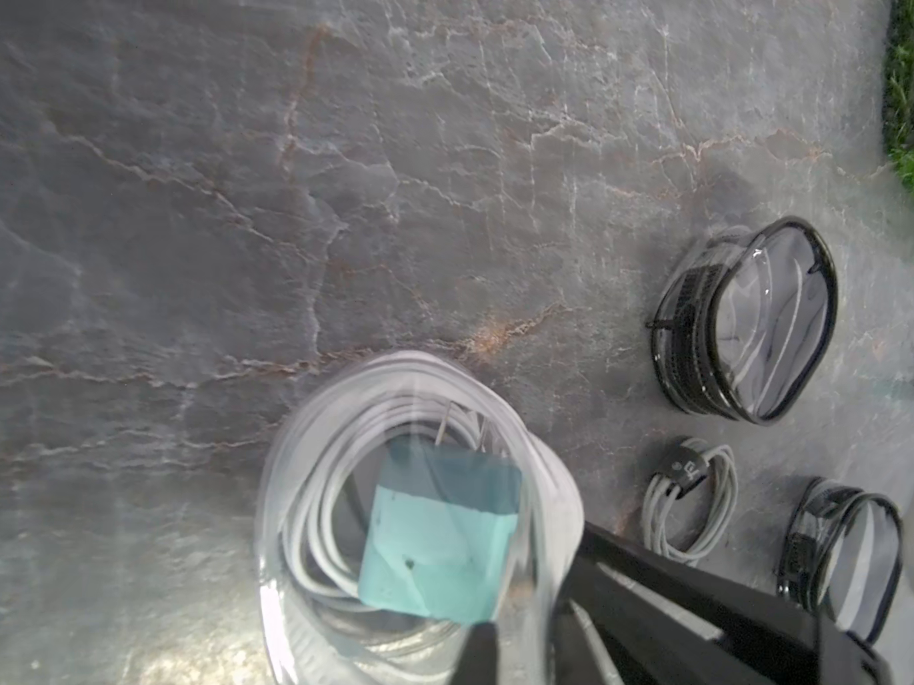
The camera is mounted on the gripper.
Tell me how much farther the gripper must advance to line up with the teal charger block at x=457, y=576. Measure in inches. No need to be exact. 1
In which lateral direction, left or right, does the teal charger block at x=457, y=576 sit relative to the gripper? left
